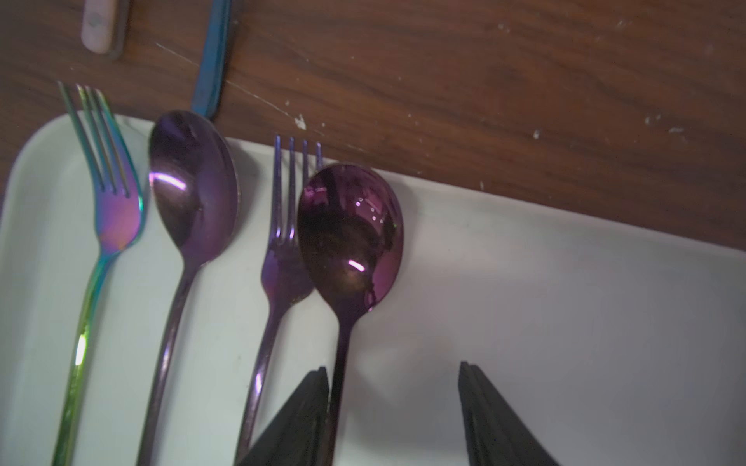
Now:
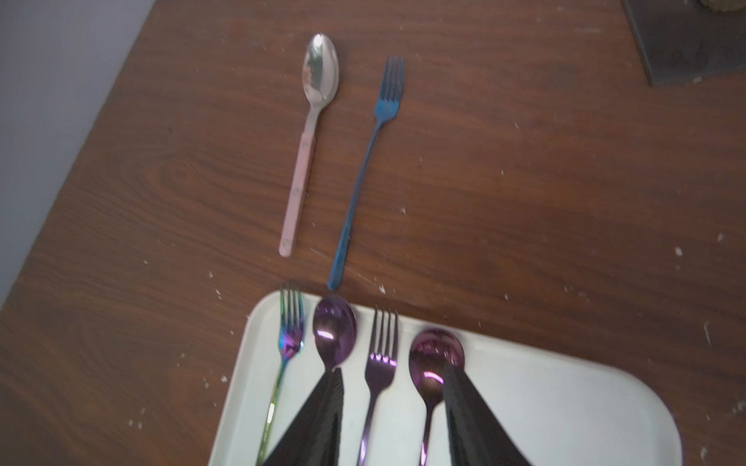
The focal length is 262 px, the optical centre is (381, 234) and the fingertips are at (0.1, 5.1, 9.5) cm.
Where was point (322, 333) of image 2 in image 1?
[161, 177]
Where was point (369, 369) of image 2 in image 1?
[269, 266]
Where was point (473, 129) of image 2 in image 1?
out of view
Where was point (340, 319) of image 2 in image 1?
[194, 151]
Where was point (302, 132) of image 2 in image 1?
out of view
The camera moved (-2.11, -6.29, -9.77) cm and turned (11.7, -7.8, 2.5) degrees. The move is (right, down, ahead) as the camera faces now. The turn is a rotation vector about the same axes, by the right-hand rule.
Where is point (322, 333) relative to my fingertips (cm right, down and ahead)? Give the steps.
Same point in image 1: (161, 177)
Lens distortion: small
With the camera's turn undone = (161, 177) rotated by (-11.7, 7.8, -2.5) degrees = (218, 242)
Disparity in x = 218 - 322 = -104 px
Pixels from centre = 218 - 381 = -163 px
Depth = (focal length * move right - pixels from centre * move ahead) / disparity = (262 * (-2.11) - (-163) * (-9.77)) / (-104) = (-552.82 - 1592.51) / (-104) = -2145.33 / (-104) = 20.6 cm
Right of the camera ~ -4.7 cm
Down from the camera ~ 7.3 cm
From the fingertips = (right, down, depth) - fingertips = (-4.7, 7.3, 20.6) - (0.1, 5.1, 9.5) = (-4.8, 2.2, 11.1) cm
If I closed now, would that point be between the fingertips? no
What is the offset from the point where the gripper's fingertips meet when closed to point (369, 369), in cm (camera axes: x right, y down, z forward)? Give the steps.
Same point in image 1: (269, 266)
Lens distortion: small
With the camera's turn undone = (269, 266) rotated by (-11.7, 7.8, -2.5) degrees = (308, 324)
Disparity in x = 308 - 369 = -61 px
Pixels from centre = 308 - 381 = -73 px
Depth = (focal length * move right - pixels from centre * move ahead) / disparity = (262 * (-2.11) - (-73) * (-9.77)) / (-61) = (-552.82 - 713.21) / (-61) = -1266.03 / (-61) = 20.8 cm
Right of the camera ~ -1.0 cm
Down from the camera ~ 10.1 cm
From the fingertips = (right, down, depth) - fingertips = (-1.0, 10.1, 20.8) - (0.1, 5.1, 9.5) = (-1.1, 5.0, 11.3) cm
If I closed now, would that point be between the fingertips? no
